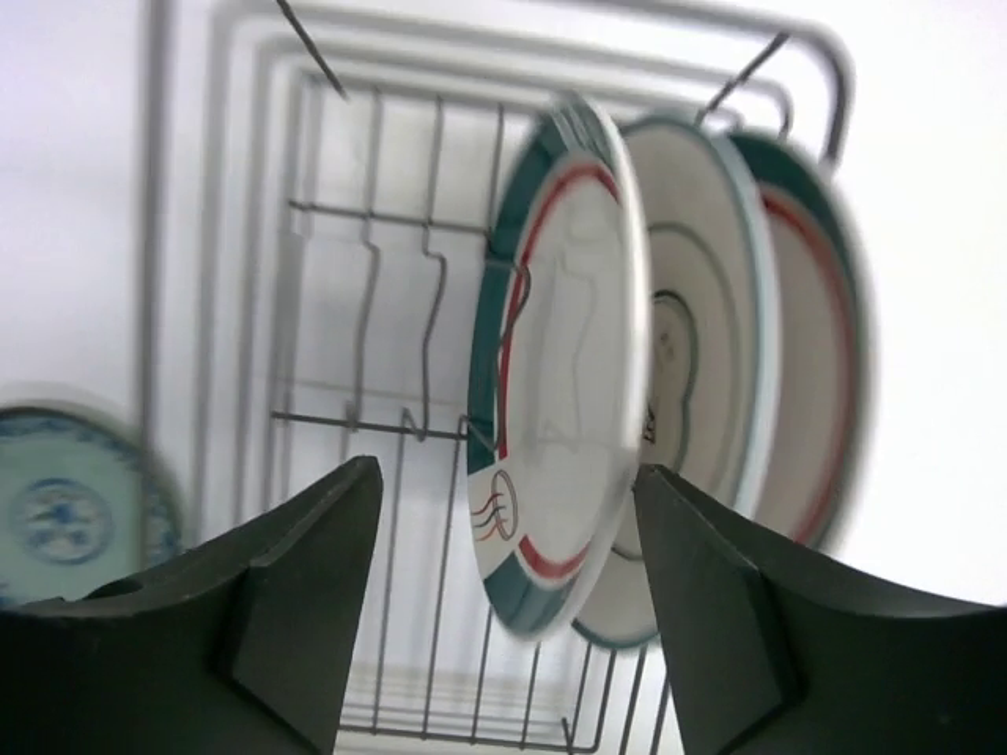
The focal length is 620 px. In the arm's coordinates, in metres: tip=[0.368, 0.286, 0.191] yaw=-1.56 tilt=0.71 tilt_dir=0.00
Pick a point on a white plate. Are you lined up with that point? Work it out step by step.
White plate: pixel (686, 205)
Where the gripper would land if lowered vertically: (503, 382)
Offset right in the image ~ 0.059 m
Offset up in the image ~ 0.070 m
Image right, in the arm's axes = (cos(yaw), sin(yaw)) = (cos(-1.56), sin(-1.56)) = (0.011, -1.000)
Image up, in the arm's axes = (-sin(yaw), cos(yaw)) = (1.000, 0.011)
Move = offset right * image right + offset up * image up = 0.059 * (0.011, -1.000) + 0.070 * (1.000, 0.011) = (0.071, -0.058) m
Target = tip + move = (0.368, 0.286) + (0.071, -0.058) = (0.439, 0.228) m
Distance to move = sqrt(0.071**2 + (-0.058)**2) = 0.092 m
Lined up (within 0.02 m)? 0.092 >= 0.02, so no
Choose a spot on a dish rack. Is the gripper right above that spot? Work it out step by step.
Dish rack: pixel (317, 211)
Where the gripper would land if lowered vertically: (503, 382)
Offset right in the image ~ -0.099 m
Offset up in the image ~ 0.086 m
Image right, in the arm's axes = (cos(yaw), sin(yaw)) = (cos(-1.56), sin(-1.56)) = (0.011, -1.000)
Image up, in the arm's axes = (-sin(yaw), cos(yaw)) = (1.000, 0.011)
Move = offset right * image right + offset up * image up = -0.099 * (0.011, -1.000) + 0.086 * (1.000, 0.011) = (0.085, 0.100) m
Target = tip + move = (0.368, 0.286) + (0.085, 0.100) = (0.453, 0.386) m
Distance to move = sqrt(0.085**2 + 0.100**2) = 0.131 m
Lined up (within 0.02 m)? 0.131 >= 0.02, so no
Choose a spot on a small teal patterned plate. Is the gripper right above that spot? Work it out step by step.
Small teal patterned plate: pixel (71, 522)
Where the gripper would land if lowered vertically: (503, 382)
Offset right in the image ~ -0.252 m
Offset up in the image ~ -0.089 m
Image right, in the arm's axes = (cos(yaw), sin(yaw)) = (cos(-1.56), sin(-1.56)) = (0.011, -1.000)
Image up, in the arm's axes = (-sin(yaw), cos(yaw)) = (1.000, 0.011)
Move = offset right * image right + offset up * image up = -0.252 * (0.011, -1.000) + (-0.089) * (1.000, 0.011) = (-0.092, 0.251) m
Target = tip + move = (0.368, 0.286) + (-0.092, 0.251) = (0.276, 0.537) m
Distance to move = sqrt((-0.092)**2 + 0.251**2) = 0.267 m
Lined up (within 0.02 m)? 0.267 >= 0.02, so no
